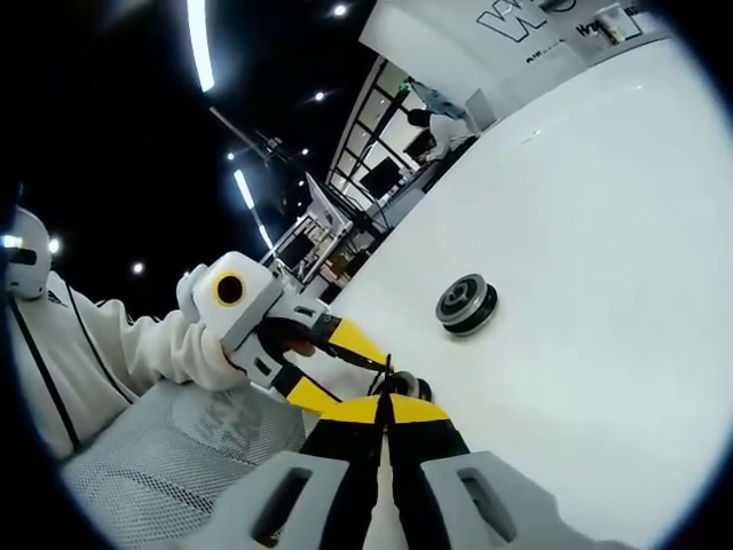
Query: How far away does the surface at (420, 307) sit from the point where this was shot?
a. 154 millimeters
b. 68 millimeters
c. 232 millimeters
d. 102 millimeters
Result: c
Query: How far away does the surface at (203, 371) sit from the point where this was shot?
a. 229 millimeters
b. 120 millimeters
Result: a
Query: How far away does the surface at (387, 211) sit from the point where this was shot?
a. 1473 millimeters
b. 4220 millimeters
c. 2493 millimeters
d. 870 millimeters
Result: c
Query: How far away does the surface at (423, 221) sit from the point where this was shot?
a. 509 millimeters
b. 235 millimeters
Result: a
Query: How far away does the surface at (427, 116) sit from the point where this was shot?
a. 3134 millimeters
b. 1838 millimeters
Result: b
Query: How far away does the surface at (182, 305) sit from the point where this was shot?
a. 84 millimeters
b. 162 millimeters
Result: b
